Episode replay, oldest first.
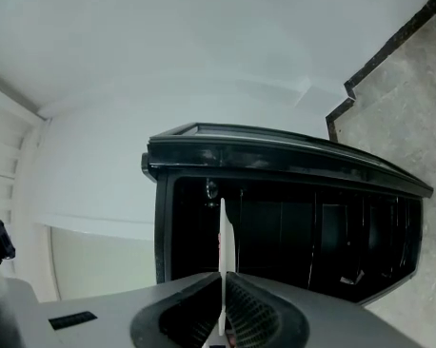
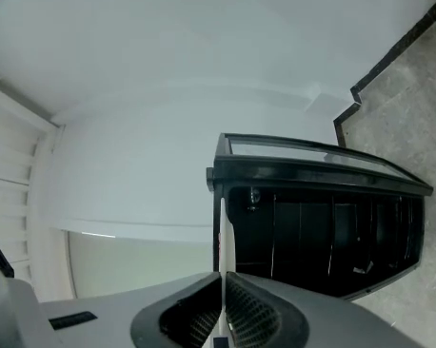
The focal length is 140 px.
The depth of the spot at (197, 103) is 115 cm.
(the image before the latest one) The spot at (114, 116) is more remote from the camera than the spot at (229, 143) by 80 cm.
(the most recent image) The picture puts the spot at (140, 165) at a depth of 102 cm.
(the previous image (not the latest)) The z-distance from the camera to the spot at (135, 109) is 104 cm.
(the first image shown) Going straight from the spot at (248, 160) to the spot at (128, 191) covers 90 cm.
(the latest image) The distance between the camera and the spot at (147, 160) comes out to 103 cm.
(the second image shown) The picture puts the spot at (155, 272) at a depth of 98 cm.
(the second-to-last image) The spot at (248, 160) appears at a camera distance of 25 cm.
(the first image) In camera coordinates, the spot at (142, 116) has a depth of 103 cm.
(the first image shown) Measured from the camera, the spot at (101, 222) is 79 cm away.
